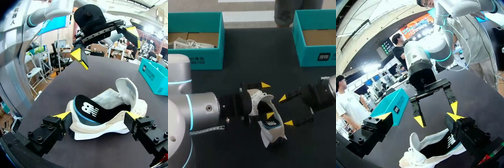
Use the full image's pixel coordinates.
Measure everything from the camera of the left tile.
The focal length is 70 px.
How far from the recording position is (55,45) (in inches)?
96.69

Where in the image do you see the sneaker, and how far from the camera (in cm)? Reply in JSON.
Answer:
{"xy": [122, 90], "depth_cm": 16.7}

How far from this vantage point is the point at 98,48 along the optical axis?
2399 mm

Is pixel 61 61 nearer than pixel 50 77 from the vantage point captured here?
Yes

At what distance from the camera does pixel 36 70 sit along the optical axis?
133.6 cm

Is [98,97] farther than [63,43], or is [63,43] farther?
[63,43]

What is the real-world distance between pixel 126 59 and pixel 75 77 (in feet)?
10.488

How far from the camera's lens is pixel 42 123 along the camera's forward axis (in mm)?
214

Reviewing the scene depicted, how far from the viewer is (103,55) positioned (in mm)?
2378

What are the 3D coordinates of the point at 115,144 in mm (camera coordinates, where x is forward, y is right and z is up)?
(149, 81, -182)

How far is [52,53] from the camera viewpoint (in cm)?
232.0

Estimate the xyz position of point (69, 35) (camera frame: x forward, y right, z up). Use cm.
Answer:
(362.4, -100.0, 284.5)

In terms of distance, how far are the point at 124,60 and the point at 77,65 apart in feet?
10.101

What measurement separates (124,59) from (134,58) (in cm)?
51.8

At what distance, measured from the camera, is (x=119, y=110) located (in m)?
0.191

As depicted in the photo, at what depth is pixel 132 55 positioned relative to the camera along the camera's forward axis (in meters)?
2.381

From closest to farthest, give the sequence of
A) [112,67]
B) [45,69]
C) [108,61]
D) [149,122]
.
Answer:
1. [149,122]
2. [112,67]
3. [108,61]
4. [45,69]

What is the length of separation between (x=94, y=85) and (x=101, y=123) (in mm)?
250
